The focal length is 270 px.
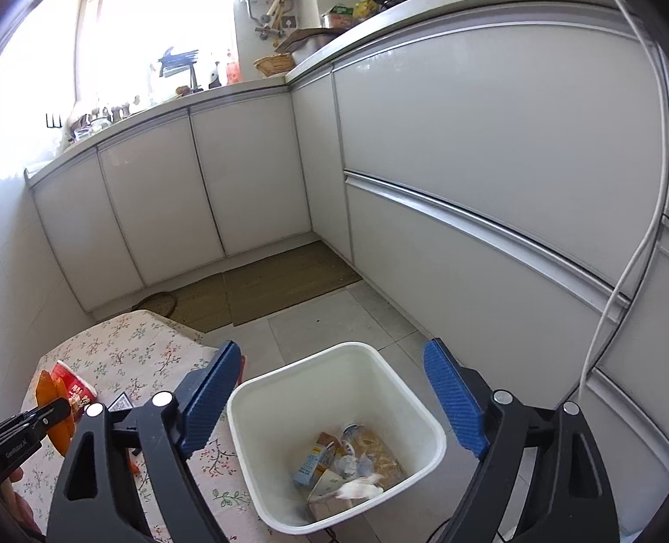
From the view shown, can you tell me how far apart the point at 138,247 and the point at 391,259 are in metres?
0.974

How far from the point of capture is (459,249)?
1.400 ft

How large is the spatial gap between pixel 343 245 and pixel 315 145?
37.1 centimetres

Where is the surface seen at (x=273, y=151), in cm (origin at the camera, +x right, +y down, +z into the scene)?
(-24.4, -47.8, 96.7)

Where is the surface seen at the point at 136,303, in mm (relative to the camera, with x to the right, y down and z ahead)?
(-920, 148, 980)

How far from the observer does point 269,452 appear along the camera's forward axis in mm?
361

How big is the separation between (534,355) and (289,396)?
1.274ft

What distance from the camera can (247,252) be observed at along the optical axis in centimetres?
113.0

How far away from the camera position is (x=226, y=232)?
103.8 cm

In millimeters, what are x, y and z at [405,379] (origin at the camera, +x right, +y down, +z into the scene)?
(173, 264, 601)

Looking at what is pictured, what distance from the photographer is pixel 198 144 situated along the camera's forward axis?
2.702ft

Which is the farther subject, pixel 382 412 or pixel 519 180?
pixel 382 412

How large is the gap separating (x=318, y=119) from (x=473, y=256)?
649 millimetres

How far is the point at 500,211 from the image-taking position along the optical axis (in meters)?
0.321

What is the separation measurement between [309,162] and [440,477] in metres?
1.050

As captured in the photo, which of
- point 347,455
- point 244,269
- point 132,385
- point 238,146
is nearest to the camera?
point 132,385

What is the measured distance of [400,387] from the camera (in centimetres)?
30.8

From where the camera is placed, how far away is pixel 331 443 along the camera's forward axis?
0.440 metres

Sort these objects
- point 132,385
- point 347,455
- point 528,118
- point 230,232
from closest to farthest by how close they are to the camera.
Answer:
point 528,118
point 132,385
point 347,455
point 230,232

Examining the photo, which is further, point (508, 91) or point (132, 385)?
point (132, 385)

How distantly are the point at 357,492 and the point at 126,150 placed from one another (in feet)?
3.937

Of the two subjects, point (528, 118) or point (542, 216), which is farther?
point (542, 216)

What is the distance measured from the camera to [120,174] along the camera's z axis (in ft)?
2.351
